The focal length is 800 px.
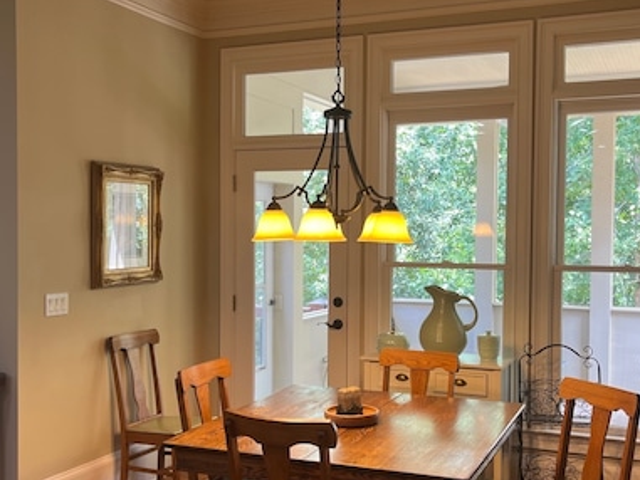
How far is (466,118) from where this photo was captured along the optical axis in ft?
14.9

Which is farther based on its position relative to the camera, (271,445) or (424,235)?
(424,235)

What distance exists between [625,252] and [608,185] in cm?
37

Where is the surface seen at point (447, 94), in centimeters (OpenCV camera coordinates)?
(73, -82, 455)

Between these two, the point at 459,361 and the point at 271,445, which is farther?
the point at 459,361

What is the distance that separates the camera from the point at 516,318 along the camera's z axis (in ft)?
14.4

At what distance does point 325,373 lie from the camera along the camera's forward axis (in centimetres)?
490

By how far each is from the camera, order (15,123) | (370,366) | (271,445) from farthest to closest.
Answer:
1. (370,366)
2. (15,123)
3. (271,445)

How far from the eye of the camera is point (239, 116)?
200 inches

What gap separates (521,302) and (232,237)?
6.07 feet

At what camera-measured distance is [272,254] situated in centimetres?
501

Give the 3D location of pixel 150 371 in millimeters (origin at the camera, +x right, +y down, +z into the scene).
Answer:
(-997, 777, 4697)

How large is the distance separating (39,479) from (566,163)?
317 centimetres

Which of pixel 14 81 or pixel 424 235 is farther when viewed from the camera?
pixel 424 235

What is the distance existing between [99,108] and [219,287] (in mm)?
1435

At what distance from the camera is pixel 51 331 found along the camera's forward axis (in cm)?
397

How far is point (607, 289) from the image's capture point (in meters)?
4.24

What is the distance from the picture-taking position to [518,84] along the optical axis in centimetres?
437

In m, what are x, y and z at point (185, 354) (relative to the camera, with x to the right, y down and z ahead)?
(-0.85, 0.73, 5.05)

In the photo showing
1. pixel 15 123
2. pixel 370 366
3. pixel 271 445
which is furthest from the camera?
pixel 370 366

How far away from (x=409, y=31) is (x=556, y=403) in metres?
2.26

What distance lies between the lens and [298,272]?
494 centimetres

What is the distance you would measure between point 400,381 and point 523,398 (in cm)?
70
